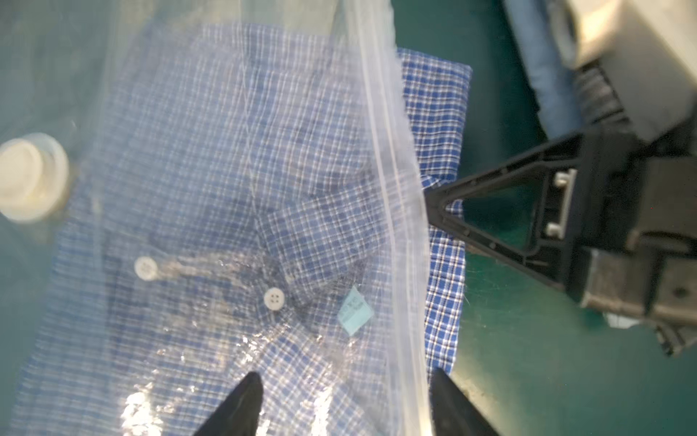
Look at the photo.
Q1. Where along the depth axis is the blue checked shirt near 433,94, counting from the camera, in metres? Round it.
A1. It's roughly 0.17 m from the lens.

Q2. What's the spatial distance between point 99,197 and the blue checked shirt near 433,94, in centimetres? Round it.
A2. ~23 cm

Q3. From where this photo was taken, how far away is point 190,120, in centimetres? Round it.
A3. Approximately 16 cm.

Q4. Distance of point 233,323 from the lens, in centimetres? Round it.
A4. Somewhere near 16 cm.

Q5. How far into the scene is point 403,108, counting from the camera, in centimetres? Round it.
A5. Point 403,108 sits about 17 cm away.

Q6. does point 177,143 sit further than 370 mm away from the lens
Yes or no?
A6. no

